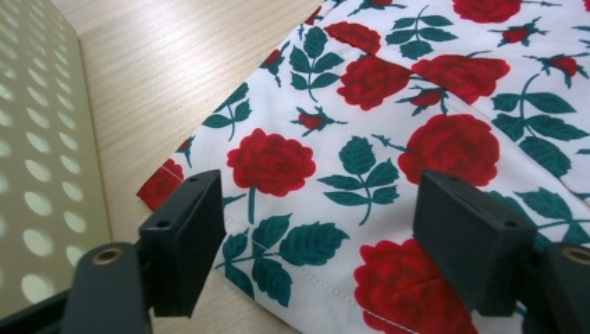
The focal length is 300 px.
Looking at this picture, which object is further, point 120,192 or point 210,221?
point 120,192

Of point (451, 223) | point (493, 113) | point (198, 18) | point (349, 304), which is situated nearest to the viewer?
point (451, 223)

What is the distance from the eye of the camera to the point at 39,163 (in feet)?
0.35

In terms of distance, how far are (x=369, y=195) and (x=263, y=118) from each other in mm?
63

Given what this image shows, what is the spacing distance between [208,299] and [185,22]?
0.18 meters

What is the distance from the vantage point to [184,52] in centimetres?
19.0

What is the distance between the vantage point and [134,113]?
0.17 metres

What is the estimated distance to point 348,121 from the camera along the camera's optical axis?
13.4 cm

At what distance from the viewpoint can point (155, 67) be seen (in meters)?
0.19

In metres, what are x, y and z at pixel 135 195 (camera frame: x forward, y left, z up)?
(0.138, 0.073, -0.013)

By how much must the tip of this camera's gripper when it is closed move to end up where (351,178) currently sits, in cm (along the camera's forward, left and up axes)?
(0.5, -1.3, 0.3)

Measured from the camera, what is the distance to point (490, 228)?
6.2 centimetres

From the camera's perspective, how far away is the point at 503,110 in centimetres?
11.7

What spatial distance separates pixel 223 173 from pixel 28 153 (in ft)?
0.22

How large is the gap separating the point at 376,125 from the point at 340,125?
16 mm

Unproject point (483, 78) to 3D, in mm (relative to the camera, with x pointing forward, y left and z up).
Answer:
(127, -80, 38)

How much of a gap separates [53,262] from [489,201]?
12.1 cm

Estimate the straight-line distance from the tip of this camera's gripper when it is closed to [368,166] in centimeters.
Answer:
2.2

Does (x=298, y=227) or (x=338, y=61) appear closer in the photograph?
(x=298, y=227)

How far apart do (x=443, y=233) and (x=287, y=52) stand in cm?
12.9

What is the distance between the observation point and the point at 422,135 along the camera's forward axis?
0.12 meters

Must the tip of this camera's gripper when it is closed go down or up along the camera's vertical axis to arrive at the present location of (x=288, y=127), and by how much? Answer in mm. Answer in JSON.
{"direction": "up", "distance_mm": 26}

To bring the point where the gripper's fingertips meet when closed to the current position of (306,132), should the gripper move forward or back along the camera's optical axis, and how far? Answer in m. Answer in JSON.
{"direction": "forward", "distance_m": 0.023}

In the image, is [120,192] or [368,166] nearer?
[368,166]

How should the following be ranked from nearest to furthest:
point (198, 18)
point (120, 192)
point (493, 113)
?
point (493, 113), point (120, 192), point (198, 18)

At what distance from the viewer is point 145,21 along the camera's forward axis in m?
0.22

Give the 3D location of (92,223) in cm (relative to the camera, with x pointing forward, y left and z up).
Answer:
(11.9, 8.0, -2.2)
